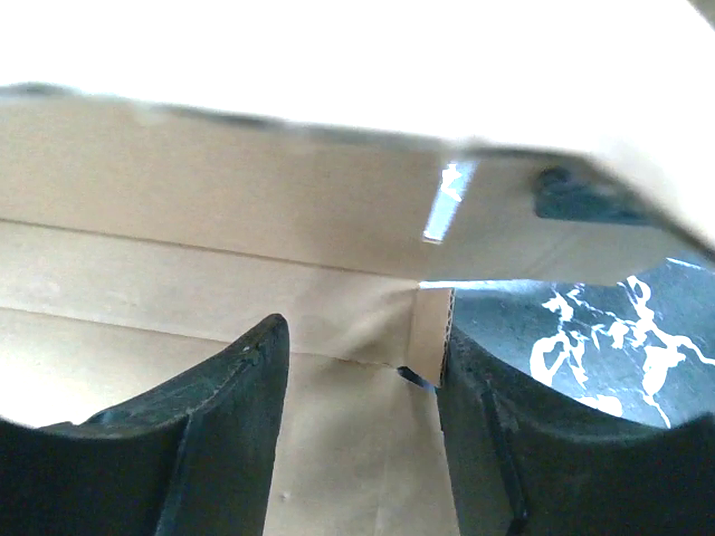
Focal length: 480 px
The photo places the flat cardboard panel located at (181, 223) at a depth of 14 cm.
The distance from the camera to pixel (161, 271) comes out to 16 cm.
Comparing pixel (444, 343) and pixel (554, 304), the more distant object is pixel (554, 304).
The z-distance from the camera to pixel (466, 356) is 11 cm.
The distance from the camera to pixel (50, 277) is 16 cm.
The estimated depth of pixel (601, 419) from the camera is 7 cm.
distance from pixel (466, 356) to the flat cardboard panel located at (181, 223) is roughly 9 cm
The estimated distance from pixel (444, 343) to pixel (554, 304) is 5 cm.
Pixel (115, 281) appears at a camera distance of 16 cm.
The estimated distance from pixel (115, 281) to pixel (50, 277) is 2 cm.
